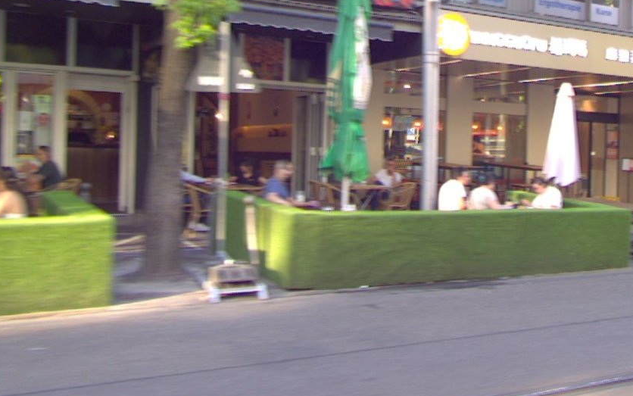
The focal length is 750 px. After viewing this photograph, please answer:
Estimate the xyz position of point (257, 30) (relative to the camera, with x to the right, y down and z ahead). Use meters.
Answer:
(-1.05, -2.93, 13.50)

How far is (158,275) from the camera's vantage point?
871 centimetres

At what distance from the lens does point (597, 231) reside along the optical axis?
1041 centimetres

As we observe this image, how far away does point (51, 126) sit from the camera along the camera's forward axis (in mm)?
12399

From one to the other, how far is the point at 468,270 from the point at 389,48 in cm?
531

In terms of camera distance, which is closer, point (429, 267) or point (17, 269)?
point (17, 269)

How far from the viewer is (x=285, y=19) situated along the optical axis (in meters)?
11.2

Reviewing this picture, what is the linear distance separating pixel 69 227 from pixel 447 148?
10028 mm

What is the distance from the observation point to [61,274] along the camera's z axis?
731 cm

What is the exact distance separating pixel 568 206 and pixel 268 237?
4.28 meters

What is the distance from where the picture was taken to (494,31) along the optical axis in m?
12.9

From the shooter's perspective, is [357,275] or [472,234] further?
[472,234]

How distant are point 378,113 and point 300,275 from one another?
710cm

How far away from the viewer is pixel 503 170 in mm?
16971

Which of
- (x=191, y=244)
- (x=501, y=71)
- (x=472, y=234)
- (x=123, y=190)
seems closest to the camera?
(x=472, y=234)

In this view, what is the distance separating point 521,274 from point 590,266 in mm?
1454

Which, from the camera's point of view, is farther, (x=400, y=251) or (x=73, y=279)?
(x=400, y=251)

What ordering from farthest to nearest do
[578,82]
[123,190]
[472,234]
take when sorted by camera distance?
1. [578,82]
2. [123,190]
3. [472,234]

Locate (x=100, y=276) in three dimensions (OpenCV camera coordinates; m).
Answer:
(-2.08, 0.72, 7.44)

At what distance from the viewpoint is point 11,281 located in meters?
7.08

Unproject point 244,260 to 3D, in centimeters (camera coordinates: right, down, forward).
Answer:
(-87, 73, 932)

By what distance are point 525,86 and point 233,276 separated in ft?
35.3

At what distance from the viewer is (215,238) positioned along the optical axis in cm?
857
